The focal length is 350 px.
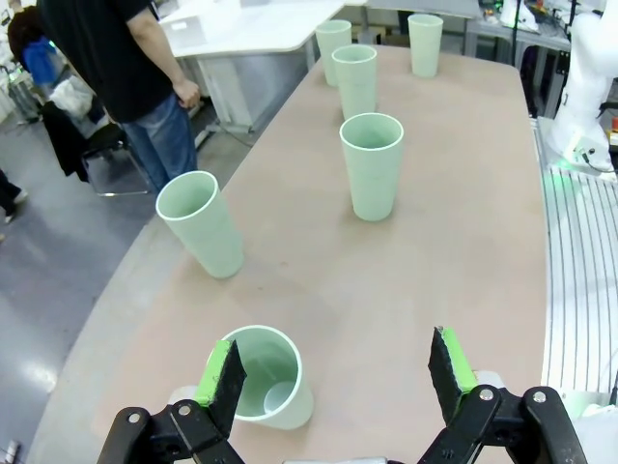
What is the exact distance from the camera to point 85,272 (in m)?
1.88

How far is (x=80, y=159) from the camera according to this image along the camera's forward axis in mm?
2102

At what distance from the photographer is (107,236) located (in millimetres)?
2031

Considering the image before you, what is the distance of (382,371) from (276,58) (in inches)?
98.57

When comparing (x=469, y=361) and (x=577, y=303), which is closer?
(x=469, y=361)

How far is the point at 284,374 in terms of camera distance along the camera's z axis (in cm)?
40.8

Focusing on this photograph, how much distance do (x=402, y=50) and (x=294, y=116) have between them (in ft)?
1.53

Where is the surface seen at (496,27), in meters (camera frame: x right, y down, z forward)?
(1.021, -1.166, 1.480)

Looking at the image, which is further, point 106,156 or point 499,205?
point 106,156

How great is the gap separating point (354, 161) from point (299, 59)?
267.5cm

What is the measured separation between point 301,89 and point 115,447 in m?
0.92

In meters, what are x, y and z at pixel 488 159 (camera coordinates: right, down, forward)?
(0.353, -0.159, 0.625)

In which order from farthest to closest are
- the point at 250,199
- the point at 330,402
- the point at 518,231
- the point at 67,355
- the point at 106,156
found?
the point at 106,156
the point at 67,355
the point at 250,199
the point at 518,231
the point at 330,402

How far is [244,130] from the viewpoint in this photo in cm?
238.4

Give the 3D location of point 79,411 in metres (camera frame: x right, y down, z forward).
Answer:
(-1.172, 0.867, 1.338)

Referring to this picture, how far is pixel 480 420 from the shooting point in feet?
0.25

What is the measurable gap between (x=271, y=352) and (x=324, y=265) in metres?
0.21

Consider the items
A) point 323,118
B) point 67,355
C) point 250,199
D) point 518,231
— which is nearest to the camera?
point 518,231

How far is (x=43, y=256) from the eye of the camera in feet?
6.65

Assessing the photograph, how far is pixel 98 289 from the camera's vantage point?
1.78 m

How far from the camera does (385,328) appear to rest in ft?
1.51

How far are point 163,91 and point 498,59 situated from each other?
2.30m
